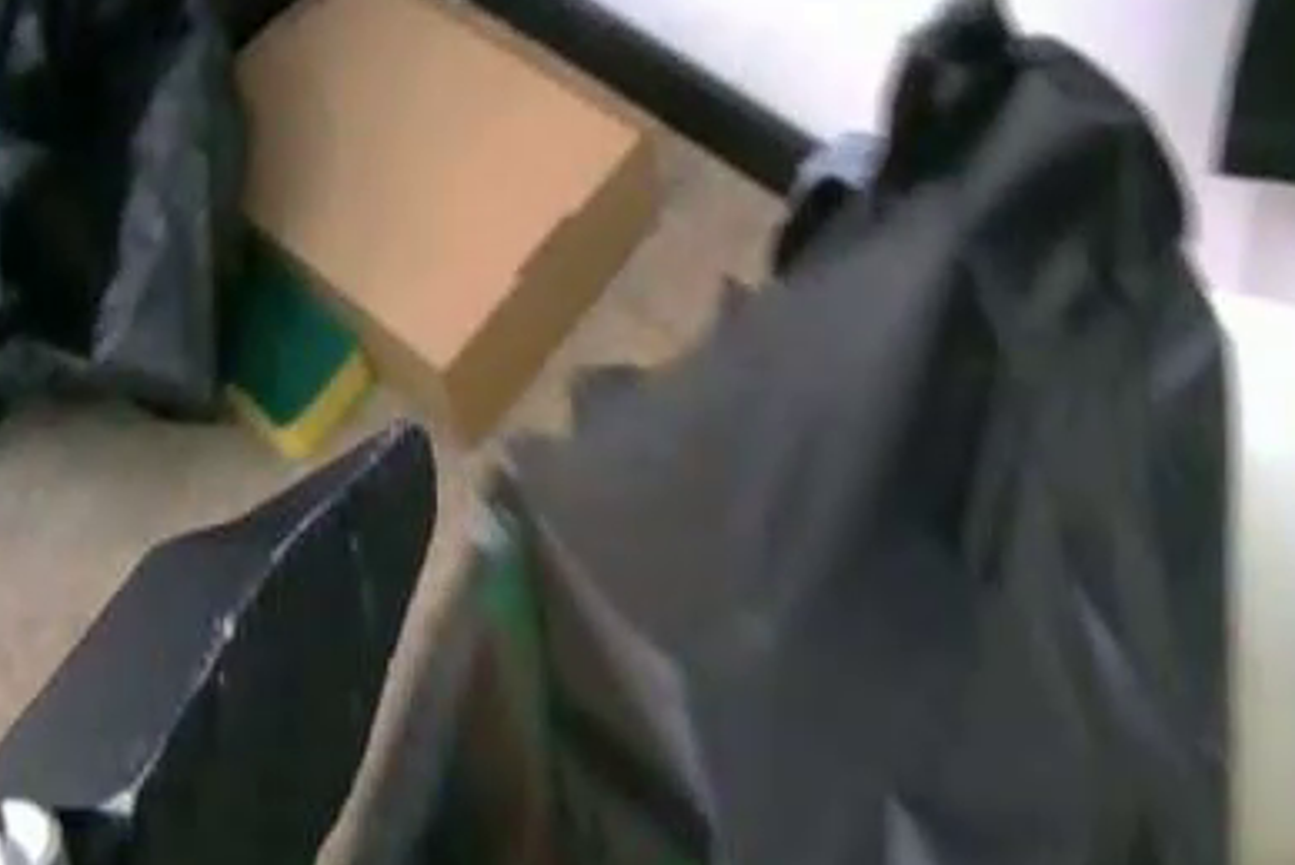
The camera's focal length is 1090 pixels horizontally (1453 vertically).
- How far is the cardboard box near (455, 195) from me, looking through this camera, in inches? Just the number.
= 27.3
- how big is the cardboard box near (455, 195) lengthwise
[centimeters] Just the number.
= 28.9
